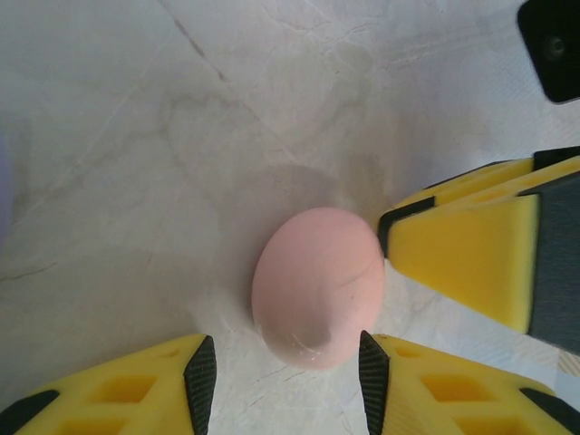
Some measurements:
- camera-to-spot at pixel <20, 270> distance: 6.6 cm
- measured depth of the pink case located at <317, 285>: 9.5 cm
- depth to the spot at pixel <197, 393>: 7.6 cm
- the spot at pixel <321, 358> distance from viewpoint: 10.1 cm
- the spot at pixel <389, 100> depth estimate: 14.3 cm
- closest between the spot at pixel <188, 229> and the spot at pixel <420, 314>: the spot at pixel <188, 229>
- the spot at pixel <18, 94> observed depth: 6.3 cm
